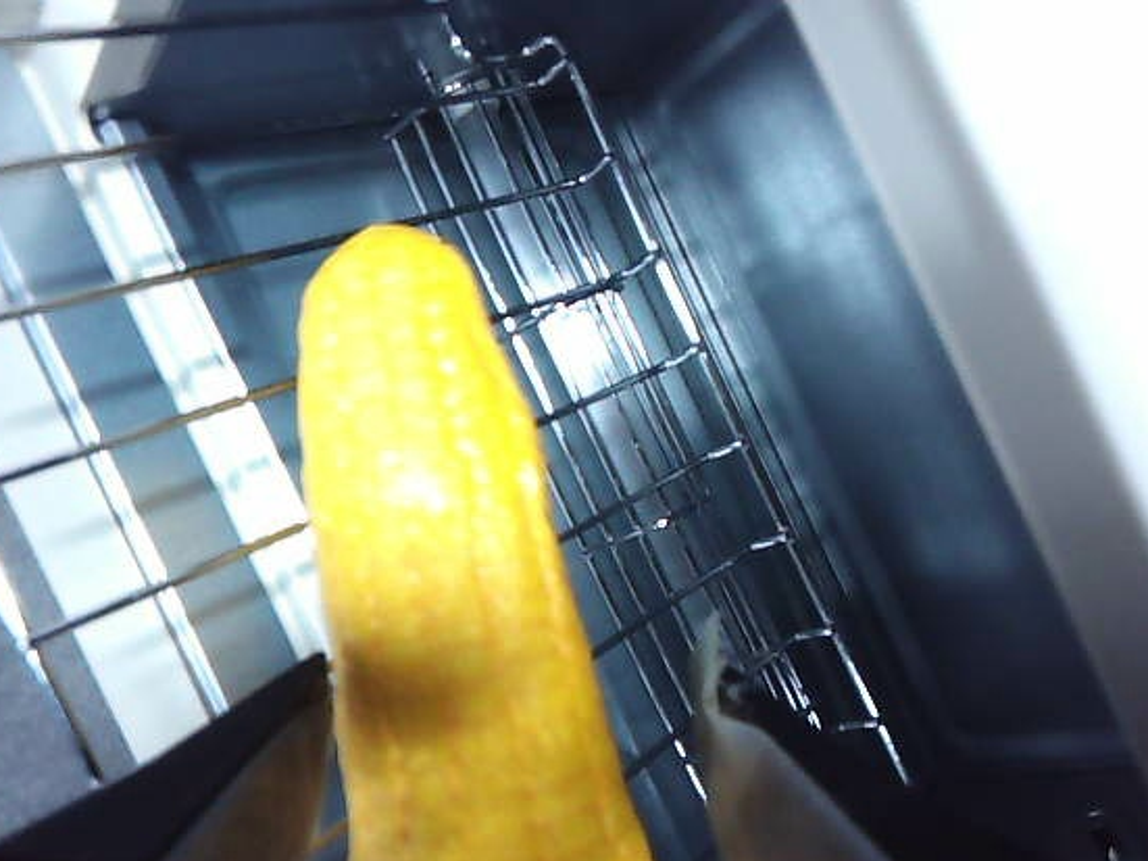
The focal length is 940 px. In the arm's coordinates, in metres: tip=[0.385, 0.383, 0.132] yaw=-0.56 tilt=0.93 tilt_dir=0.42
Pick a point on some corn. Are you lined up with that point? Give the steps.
Corn: at (453, 626)
Going straight down, the gripper lands at: (519, 678)
Error right in the image ≈ -0.015 m
Error up in the image ≈ 0.005 m
Image right, in the arm's axes = (cos(yaw), sin(yaw)) = (cos(-0.56), sin(-0.56)) = (0.847, -0.531)
Image up, in the arm's axes = (-sin(yaw), cos(yaw)) = (0.531, 0.847)
Move = error right × image right + error up × image up = -0.015 × (0.847, -0.531) + 0.005 × (0.531, 0.847) = (-0.010, 0.012) m
Target = tip + move = (0.385, 0.383) + (-0.010, 0.012) = (0.375, 0.395) m
Length of the move = √((-0.010)² + 0.012²) = 0.016 m
Lined up (within 0.02 m)? 0.016 < 0.02, so yes
